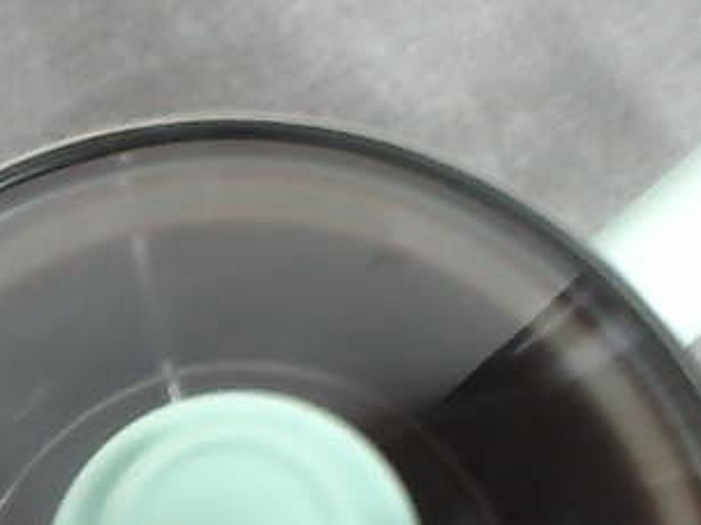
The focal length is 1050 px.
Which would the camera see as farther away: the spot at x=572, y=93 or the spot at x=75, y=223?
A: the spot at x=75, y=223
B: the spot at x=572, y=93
B
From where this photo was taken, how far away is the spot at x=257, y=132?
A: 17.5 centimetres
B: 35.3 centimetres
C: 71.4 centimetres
A
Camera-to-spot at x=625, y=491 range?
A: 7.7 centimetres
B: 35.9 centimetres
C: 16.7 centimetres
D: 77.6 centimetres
C
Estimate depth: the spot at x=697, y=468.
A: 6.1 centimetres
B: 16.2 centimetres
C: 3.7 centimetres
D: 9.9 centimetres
B
